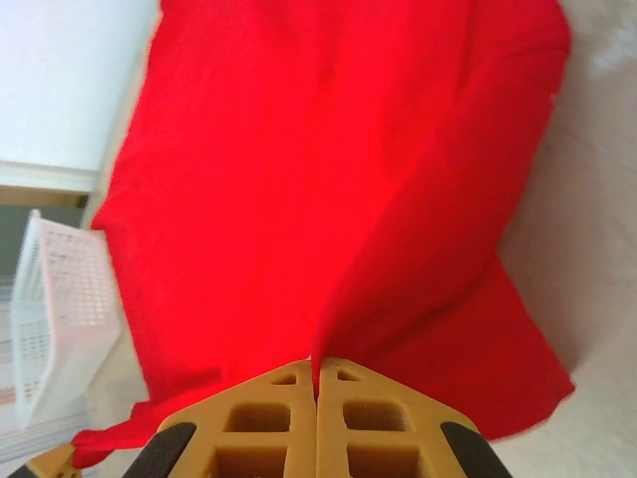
which is nearer, the point at [606, 418] or the point at [141, 189]
a. the point at [141, 189] b. the point at [606, 418]
Answer: b.
Tell me whether the point at [181, 429] is closer to the camera than the point at [56, 338].
a. Yes b. No
Answer: a.
camera to the point at [134, 124] distance pls
a. 56cm b. 93cm
Answer: a.
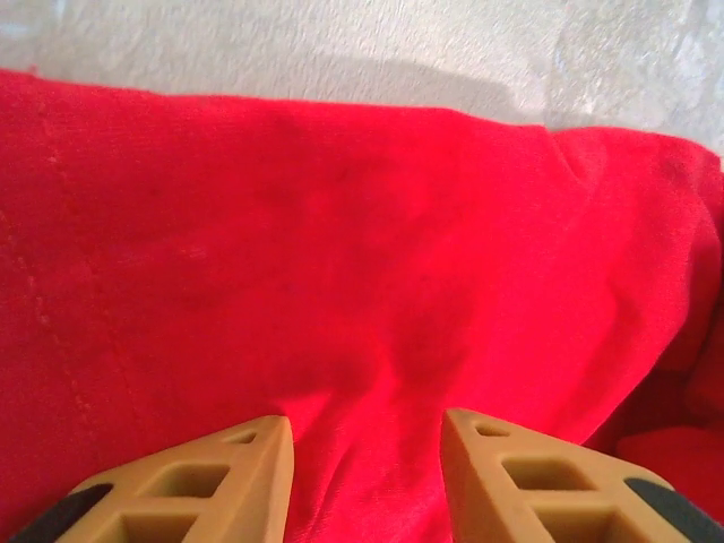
which is nearer, the point at [353, 238] or the point at [487, 115]
a. the point at [353, 238] b. the point at [487, 115]
Answer: a.
Tell me whether the point at [598, 178] is closer to the camera than the point at [201, 242].
a. No b. Yes
Answer: a.
camera to the point at [152, 415] distance pls
a. 3cm b. 5cm c. 7cm d. 2cm
Answer: c.
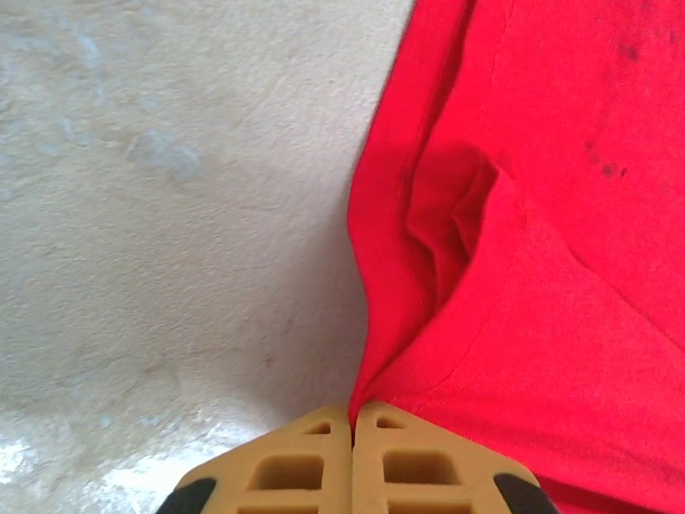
which is nearer, the point at [348, 431] or the point at [498, 373]
a. the point at [348, 431] b. the point at [498, 373]
Answer: a.
Tell me whether the point at [321, 45] is closer to the camera than the point at [211, 489].
a. Yes b. No
Answer: b.
camera to the point at [67, 345] distance pls
a. 10cm b. 5cm
Answer: a.
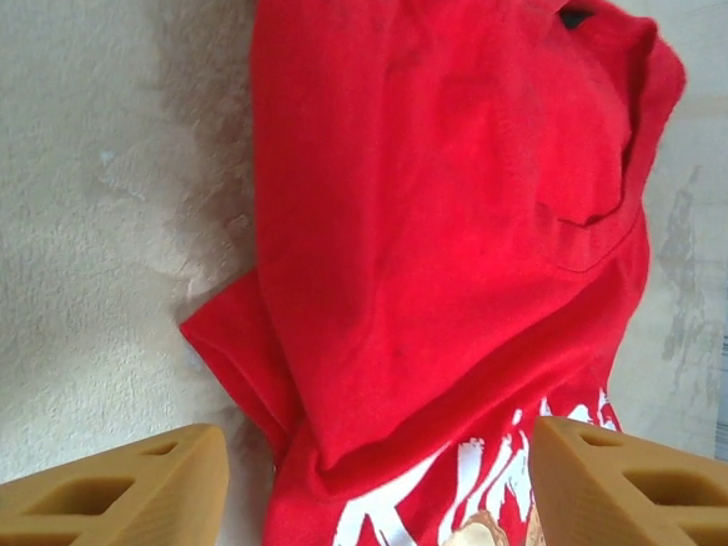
which is nearer, the point at [437, 500] or the point at [580, 270]
a. the point at [437, 500] b. the point at [580, 270]
Answer: a.
Tell me whether the point at [712, 276] is closer to the camera than the point at [335, 223].
a. No b. Yes
Answer: a.
camera to the point at [320, 24] distance pls
a. 35cm b. 19cm c. 64cm d. 11cm
Answer: d.
